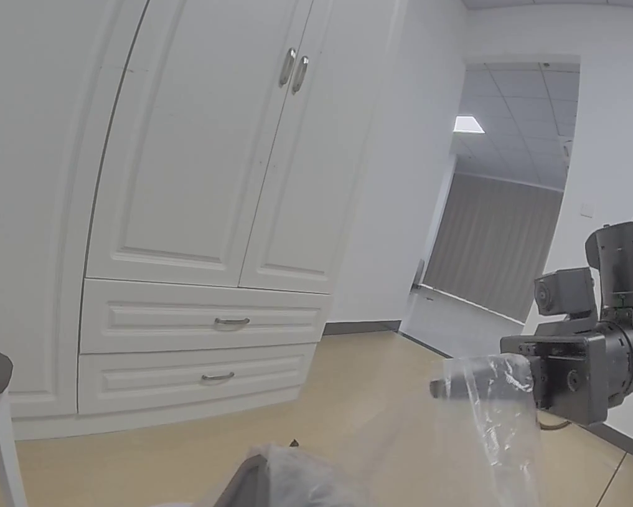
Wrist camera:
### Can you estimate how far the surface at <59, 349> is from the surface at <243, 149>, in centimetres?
64

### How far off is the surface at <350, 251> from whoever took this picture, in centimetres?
204

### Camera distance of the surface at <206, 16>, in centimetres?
62

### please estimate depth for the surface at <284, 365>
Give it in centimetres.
107

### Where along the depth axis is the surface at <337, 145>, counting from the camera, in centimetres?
99

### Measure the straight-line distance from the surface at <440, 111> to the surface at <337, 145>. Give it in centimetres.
186

